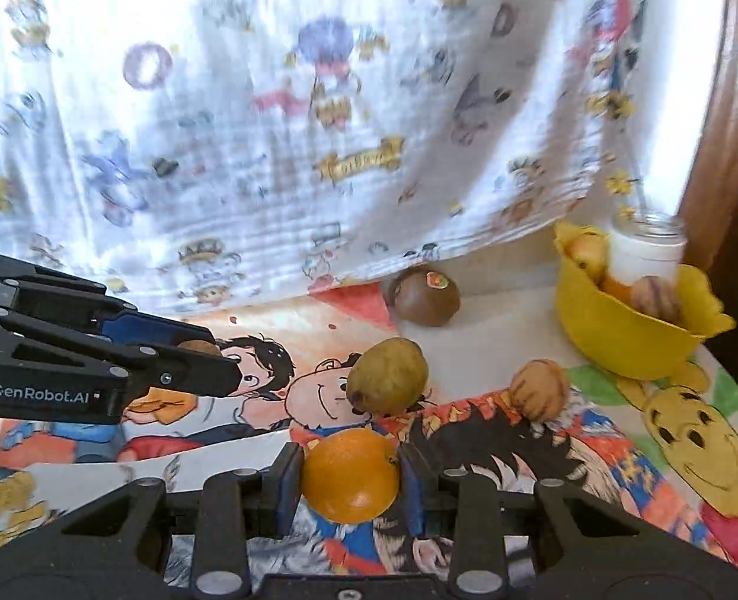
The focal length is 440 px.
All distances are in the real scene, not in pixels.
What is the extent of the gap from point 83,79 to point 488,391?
0.40 m

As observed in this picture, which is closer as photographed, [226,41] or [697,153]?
[226,41]

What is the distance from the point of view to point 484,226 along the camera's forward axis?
41.9 centimetres

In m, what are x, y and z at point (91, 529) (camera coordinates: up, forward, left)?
(-0.041, 0.062, 0.052)

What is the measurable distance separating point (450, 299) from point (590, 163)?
0.22 m

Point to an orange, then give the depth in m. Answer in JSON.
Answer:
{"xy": [348, 474], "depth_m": 0.119}

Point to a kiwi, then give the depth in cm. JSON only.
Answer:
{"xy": [428, 297], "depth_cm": 42.5}

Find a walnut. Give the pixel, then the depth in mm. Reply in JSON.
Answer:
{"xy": [539, 389], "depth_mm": 332}

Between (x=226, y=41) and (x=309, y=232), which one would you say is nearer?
(x=226, y=41)

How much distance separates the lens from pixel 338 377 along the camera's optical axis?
0.37m

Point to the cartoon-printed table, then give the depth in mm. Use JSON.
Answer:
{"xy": [711, 455], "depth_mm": 324}

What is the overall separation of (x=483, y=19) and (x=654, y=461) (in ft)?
1.29

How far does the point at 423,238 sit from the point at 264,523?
354 millimetres

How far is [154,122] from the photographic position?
26.0cm

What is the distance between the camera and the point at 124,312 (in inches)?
8.27

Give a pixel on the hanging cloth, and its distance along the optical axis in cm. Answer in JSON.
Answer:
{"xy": [286, 117], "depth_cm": 29.1}

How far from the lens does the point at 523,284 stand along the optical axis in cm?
52.1

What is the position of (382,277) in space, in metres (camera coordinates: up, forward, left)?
(0.022, 0.446, -0.013)

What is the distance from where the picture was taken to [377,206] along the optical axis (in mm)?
360

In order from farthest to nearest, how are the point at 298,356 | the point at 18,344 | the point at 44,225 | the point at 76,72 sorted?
the point at 298,356 → the point at 44,225 → the point at 76,72 → the point at 18,344

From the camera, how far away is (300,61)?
0.894 feet

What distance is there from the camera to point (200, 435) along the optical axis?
0.30 metres

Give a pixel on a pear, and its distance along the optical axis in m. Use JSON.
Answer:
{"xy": [387, 376], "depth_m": 0.316}
